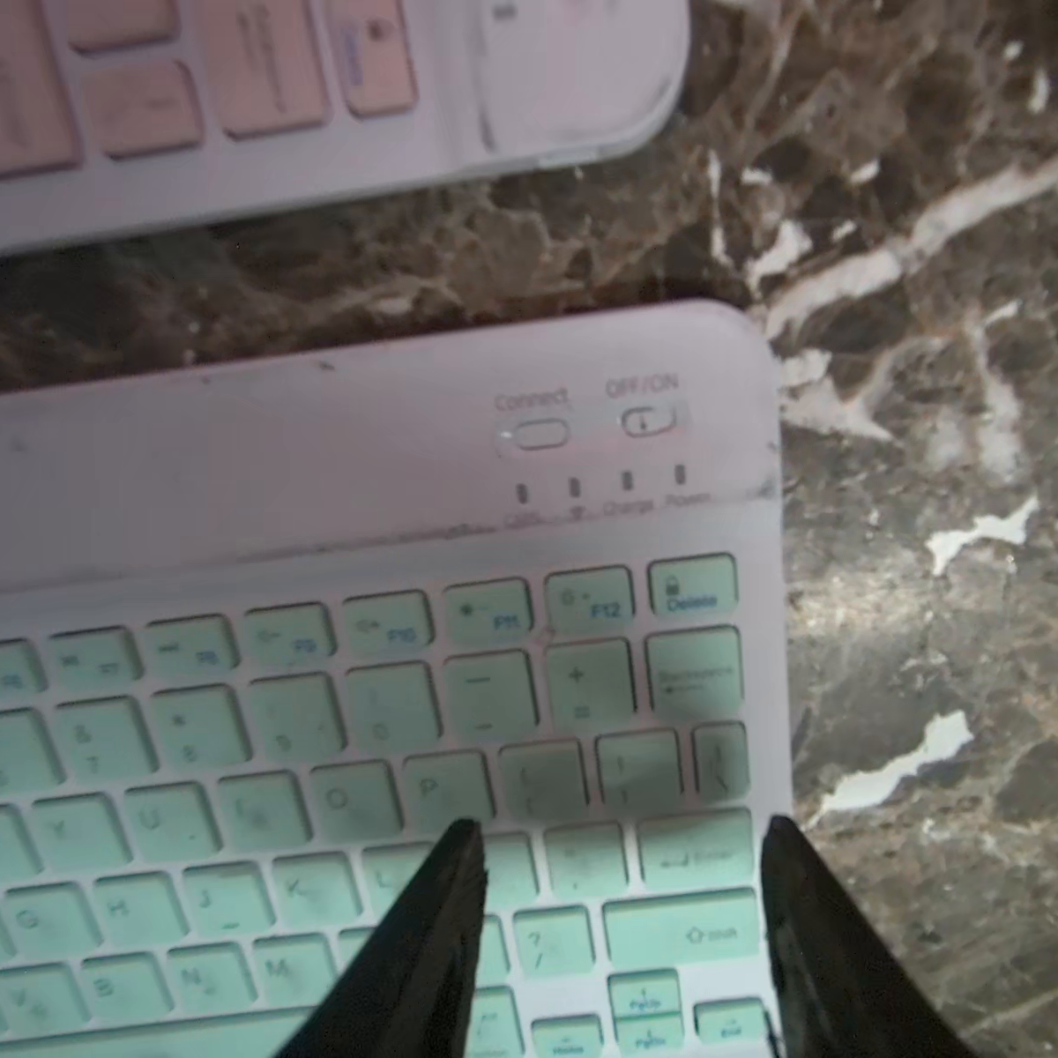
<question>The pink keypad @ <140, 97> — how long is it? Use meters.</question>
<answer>Approximately 0.016 m</answer>
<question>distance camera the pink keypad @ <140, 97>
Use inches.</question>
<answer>Approximately 3.3 in</answer>
